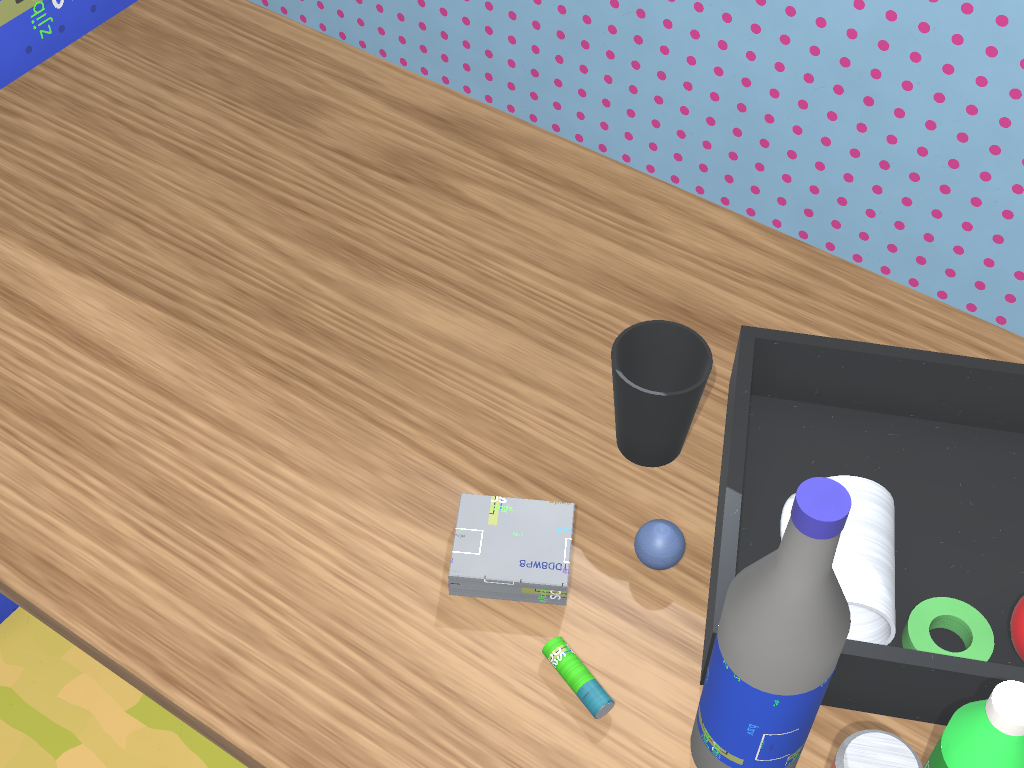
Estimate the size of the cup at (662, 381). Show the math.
Real span ~ 12.2 cm
Opposite edges: (662, 320), (662, 465)
Apparent span = 465 - 320 = 145 px
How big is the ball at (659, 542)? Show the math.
Real span ~ 3.8 cm
Opposite edges: (659, 519), (659, 569)
Apparent span = 569 - 519 = 50 px
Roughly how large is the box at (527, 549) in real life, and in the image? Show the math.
Real span ~ 9.1 cm
Opposite edges: (453, 543), (570, 554)
Apparent span = sqrt((570 - 453)**2 + (554 - 543)**2) = 118 px
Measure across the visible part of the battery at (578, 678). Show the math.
Real span ~ 6.8 cm
Opposite edges: (549, 641), (606, 712)
Apparent span = sqrt((606 - 549)**2 + (712 - 641)**2) = 91 px
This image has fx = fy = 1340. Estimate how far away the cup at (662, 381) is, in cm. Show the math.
Depth = focal length * real span / apparent span = 1340 * 12.2 / 145 = 112.7 cm
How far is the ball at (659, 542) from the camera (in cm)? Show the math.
Depth = focal length * real span / apparent span = 1340 * 3.8 / 50 = 101.8 cm
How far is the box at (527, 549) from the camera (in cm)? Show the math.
Depth = focal length * real span / apparent span = 1340 * 9.1 / 118 = 103.3 cm
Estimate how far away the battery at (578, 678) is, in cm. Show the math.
Depth = focal length * real span / apparent span = 1340 * 6.8 / 91 = 100.1 cm
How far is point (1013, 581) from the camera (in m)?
1.047
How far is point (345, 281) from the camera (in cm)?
125.9
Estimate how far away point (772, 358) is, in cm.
113.1
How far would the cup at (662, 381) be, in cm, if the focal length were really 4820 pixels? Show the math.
Depth = focal length * real span / apparent span = 4820 * 12.2 / 145 = 405.5 cm
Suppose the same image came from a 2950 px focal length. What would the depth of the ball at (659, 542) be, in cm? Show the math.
Depth = focal length * real span / apparent span = 2950 * 3.8 / 50 = 224.2 cm
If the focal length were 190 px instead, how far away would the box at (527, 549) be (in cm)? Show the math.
Depth = focal length * real span / apparent span = 190 * 9.1 / 118 = 14.7 cm
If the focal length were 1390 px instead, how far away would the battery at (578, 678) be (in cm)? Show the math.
Depth = focal length * real span / apparent span = 1390 * 6.8 / 91 = 103.9 cm
